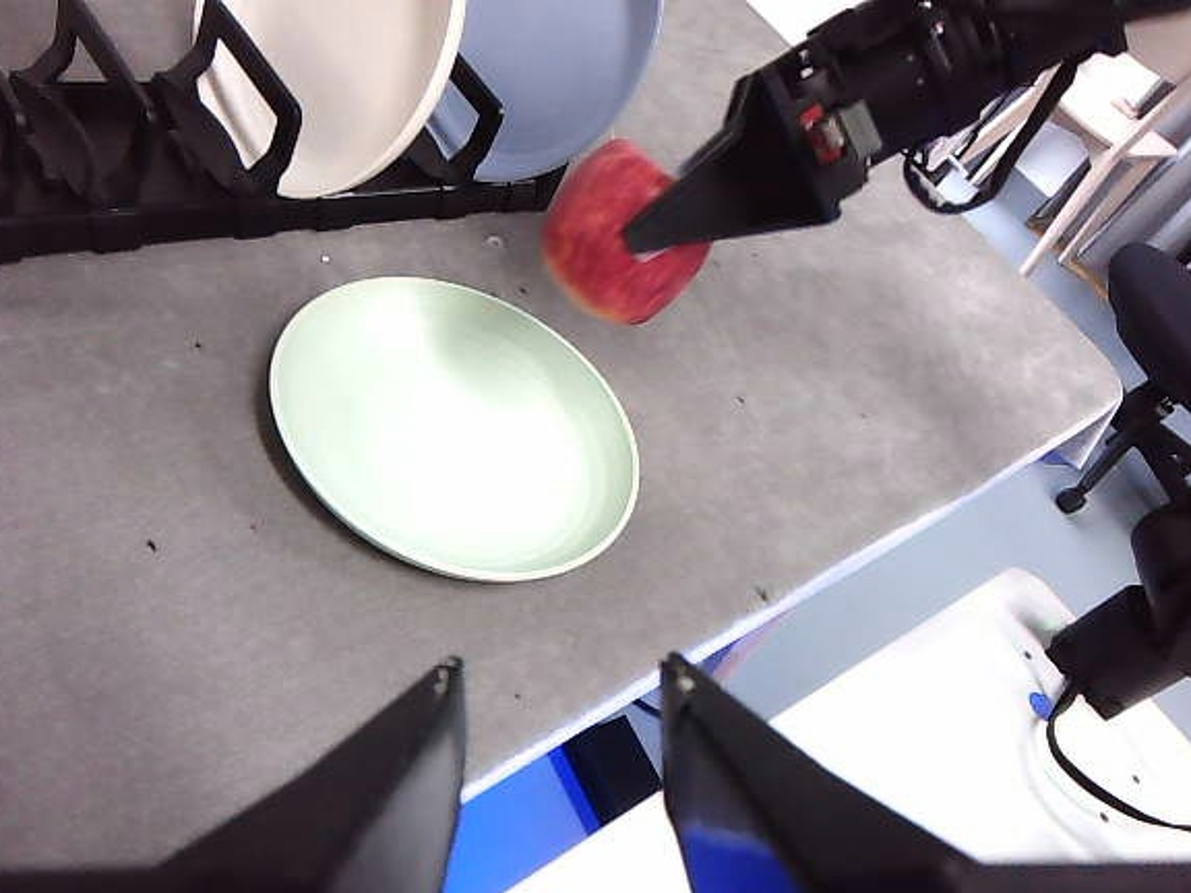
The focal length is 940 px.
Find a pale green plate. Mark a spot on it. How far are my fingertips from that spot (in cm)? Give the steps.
Where the fingertips would meet: pixel (562, 686), depth ≈ 13.3 cm
Pale green plate: pixel (435, 412), depth ≈ 50.3 cm
Ahead = object depth - fingertip depth = 50.3 - 13.3 = 37.0 cm
Right of the fingertips ≈ -6.9 cm
Down from the fingertips ≈ -7.3 cm
Straight-line distance = √(ahead² + right² + down²) = √(37.0² + (-6.9)² + (-7.3)²) = 38.3 cm
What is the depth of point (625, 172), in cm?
41.4
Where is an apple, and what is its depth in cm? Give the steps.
Location: (623, 288)
Edge pixels: (562, 185), (681, 290)
Size in pixels = √((681 - 562)² + (290 - 185)²) = 159 px
Real size ≈ 7.4 cm
Depth = focal length × real size / size in pixels = 940 × 7.4 / 159 = 43.7 cm
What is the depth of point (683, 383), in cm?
61.9
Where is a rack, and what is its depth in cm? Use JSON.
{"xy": [25, 164], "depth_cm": 47.6}
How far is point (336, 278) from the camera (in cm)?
54.0
